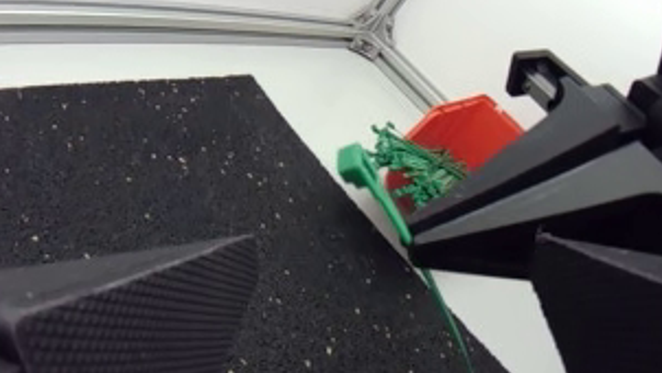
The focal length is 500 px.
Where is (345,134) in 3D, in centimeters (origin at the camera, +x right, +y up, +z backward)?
(1.9, 7.0, -67.3)

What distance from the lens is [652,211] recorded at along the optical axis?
0.394ft

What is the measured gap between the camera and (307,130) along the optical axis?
63.1 cm

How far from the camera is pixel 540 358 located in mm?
536

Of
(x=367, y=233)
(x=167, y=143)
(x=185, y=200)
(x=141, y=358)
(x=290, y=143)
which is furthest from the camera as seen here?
(x=290, y=143)

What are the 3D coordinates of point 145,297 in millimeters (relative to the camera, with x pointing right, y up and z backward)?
(-27, -17, -68)

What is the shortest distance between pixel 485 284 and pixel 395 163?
226 millimetres

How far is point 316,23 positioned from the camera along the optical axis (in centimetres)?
79.5

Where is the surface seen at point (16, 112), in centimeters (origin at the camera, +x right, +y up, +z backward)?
(-27.6, 5.2, -36.8)

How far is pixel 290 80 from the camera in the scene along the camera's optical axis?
0.696 m

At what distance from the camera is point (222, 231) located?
42.4 centimetres

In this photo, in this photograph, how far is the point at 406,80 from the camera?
2.889 feet

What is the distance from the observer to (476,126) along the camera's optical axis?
2.330ft

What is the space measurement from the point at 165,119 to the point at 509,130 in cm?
47.6

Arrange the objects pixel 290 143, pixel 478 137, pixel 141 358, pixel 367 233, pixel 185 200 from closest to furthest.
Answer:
pixel 141 358 → pixel 185 200 → pixel 367 233 → pixel 290 143 → pixel 478 137

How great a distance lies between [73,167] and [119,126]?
0.244 feet

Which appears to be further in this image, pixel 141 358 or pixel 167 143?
pixel 167 143

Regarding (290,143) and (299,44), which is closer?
(290,143)

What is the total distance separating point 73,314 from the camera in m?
0.052

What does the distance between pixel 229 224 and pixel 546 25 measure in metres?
0.613

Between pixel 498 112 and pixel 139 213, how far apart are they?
1.715 ft

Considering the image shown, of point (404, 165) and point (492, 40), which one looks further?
point (492, 40)
